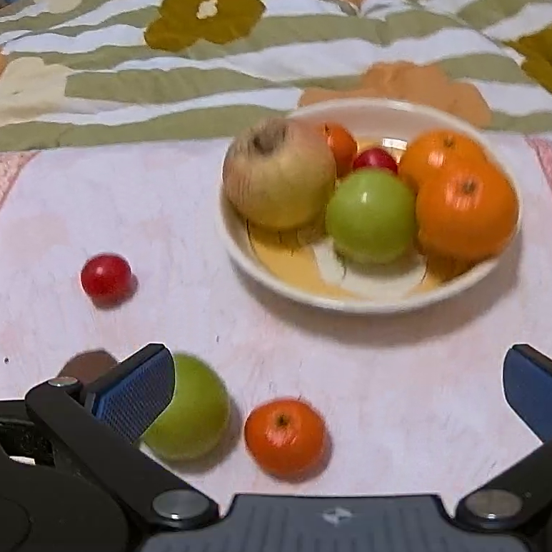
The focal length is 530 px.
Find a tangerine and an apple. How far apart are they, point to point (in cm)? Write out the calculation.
Tangerine: at (468, 205), depth ≈ 28.3 cm
Apple: at (372, 205), depth ≈ 31.1 cm
Gap in the image plane ≈ 5.0 cm
Depth gap = 31.1 - 28.3 = 2.8 cm
Total distance = √(gap in the image plane² + depth gap²) = √(5.0² + 2.8²) = 5.7 cm
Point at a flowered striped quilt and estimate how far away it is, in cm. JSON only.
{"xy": [138, 56], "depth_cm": 93.8}
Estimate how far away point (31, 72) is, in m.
0.93
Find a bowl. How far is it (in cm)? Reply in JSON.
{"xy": [297, 266], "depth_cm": 33.8}
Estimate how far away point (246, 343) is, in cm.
30.5
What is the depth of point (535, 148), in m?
0.42
